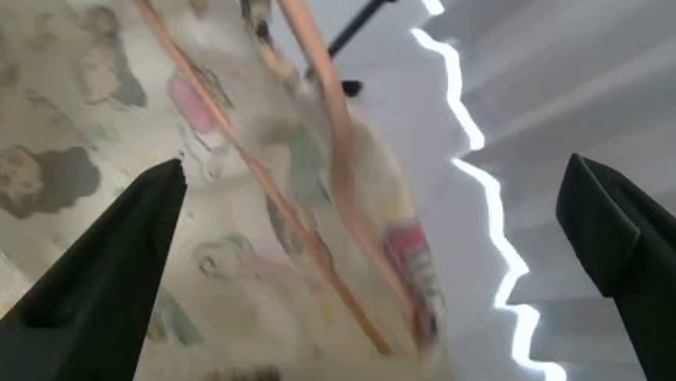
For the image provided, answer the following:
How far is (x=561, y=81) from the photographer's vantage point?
1.261m

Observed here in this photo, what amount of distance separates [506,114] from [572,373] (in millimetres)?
719

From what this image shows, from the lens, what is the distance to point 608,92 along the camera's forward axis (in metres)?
1.159

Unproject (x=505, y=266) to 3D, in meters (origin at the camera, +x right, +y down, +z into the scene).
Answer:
(0.473, 0.214, 1.450)

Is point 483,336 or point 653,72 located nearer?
point 653,72

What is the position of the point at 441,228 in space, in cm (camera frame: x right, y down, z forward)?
(27.8, 10.3, 138.4)

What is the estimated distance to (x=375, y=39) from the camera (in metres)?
1.438

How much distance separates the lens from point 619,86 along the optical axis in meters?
1.135

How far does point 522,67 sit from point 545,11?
152mm

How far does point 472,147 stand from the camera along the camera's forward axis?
1.500 meters

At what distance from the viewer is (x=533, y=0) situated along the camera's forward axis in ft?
4.244

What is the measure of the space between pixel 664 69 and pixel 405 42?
2.210 ft

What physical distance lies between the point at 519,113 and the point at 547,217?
0.960ft

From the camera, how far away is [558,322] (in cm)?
136.2

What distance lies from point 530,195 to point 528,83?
1.003 ft

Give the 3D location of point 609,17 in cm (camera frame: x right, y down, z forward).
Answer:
(60.6, -38.6, 112.7)

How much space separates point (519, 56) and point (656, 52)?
362mm

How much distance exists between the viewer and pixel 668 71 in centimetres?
103.8

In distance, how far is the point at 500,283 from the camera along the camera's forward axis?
142.7cm
